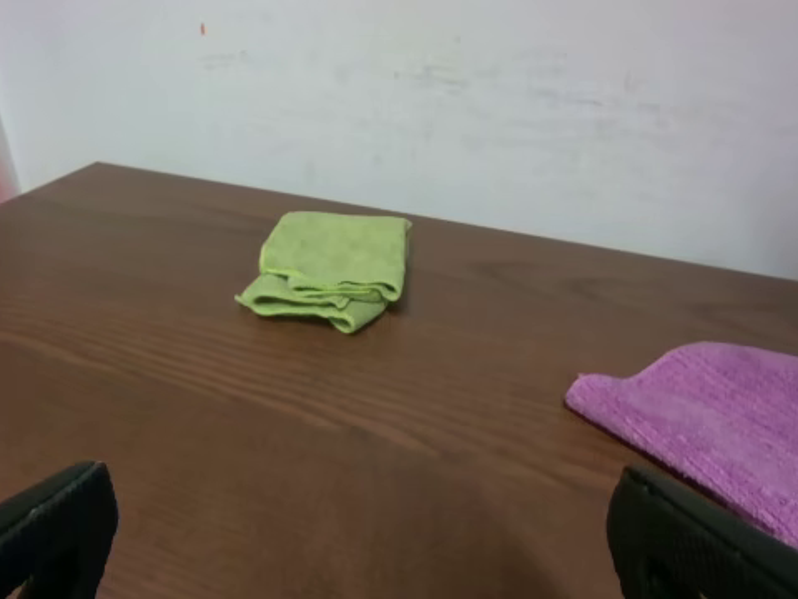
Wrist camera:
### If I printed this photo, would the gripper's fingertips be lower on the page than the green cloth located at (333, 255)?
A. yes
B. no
A.

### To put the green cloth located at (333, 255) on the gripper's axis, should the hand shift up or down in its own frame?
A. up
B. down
B.

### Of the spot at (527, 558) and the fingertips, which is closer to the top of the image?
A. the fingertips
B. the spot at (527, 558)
A.

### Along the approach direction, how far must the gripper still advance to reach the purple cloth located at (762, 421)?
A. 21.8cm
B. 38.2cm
A.

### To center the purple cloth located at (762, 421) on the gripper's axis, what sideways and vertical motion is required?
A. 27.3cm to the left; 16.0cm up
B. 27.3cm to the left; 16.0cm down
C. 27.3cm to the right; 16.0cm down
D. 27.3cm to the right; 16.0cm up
C.

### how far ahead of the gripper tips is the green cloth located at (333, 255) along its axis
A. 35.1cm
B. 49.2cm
A.

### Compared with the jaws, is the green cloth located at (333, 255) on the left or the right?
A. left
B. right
A.

